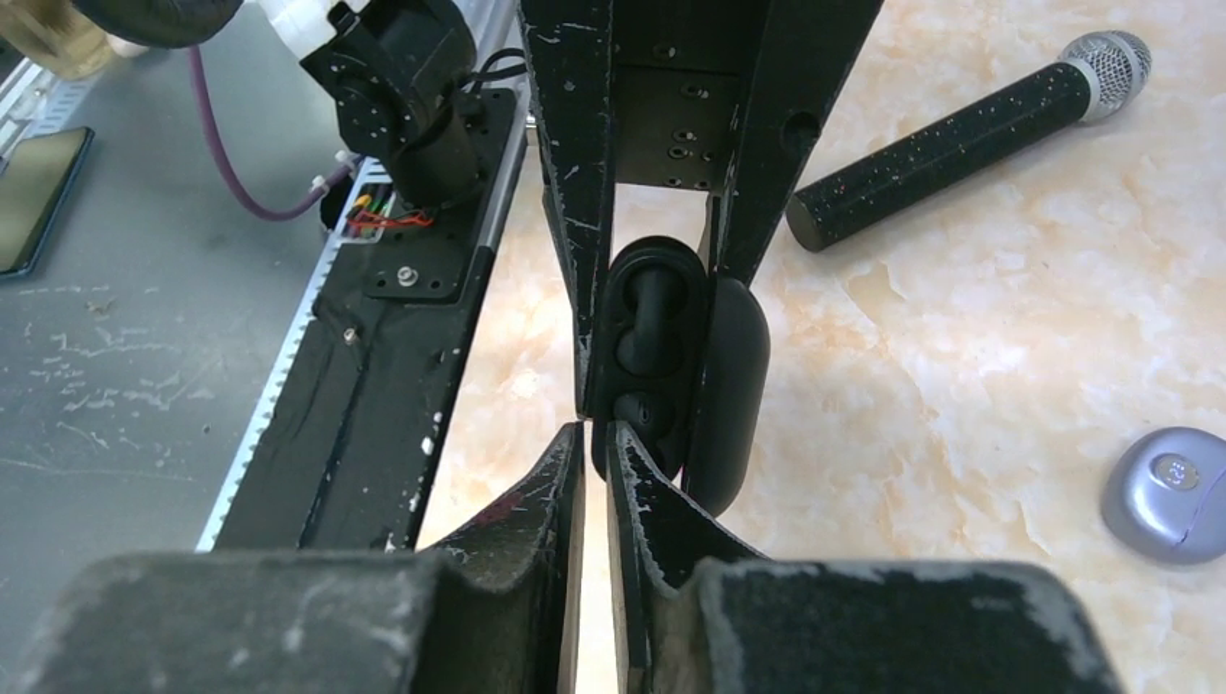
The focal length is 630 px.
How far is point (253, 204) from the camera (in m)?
0.362
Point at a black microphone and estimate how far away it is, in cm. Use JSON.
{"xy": [1083, 87], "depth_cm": 36.4}
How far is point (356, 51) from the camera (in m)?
0.320
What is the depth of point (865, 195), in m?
0.361
